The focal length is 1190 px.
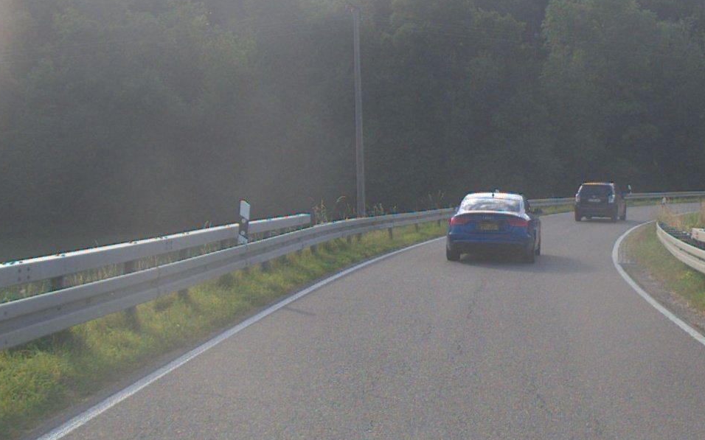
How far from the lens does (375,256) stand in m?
25.6

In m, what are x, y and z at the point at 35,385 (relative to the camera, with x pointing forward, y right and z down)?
(9.29, -2.35, 1.17)

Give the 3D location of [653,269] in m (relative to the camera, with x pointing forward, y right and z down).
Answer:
(23.25, 5.97, 0.96)

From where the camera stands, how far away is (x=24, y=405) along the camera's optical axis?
8.93m

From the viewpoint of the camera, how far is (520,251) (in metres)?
23.0

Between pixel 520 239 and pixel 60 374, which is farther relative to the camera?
pixel 520 239

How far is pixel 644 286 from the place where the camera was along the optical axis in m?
20.0

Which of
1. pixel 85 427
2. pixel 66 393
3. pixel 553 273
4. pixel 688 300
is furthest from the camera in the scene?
pixel 553 273

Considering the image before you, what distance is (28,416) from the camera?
28.3 feet

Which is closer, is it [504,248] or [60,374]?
[60,374]

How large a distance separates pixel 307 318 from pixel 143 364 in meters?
4.09

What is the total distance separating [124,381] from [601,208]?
40151 mm

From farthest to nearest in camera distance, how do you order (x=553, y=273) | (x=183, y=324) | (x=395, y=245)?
(x=395, y=245), (x=553, y=273), (x=183, y=324)

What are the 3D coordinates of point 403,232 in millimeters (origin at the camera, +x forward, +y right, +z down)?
(33966, 1470, 350)

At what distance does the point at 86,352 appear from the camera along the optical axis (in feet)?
34.6

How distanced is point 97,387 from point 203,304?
498cm

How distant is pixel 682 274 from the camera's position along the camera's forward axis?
820 inches

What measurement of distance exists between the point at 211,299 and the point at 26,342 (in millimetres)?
5779

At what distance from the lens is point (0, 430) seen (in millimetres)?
8131

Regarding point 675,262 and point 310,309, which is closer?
point 310,309

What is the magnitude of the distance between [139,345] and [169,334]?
2.72 feet

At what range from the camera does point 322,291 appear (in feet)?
59.4

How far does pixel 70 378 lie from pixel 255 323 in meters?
4.66
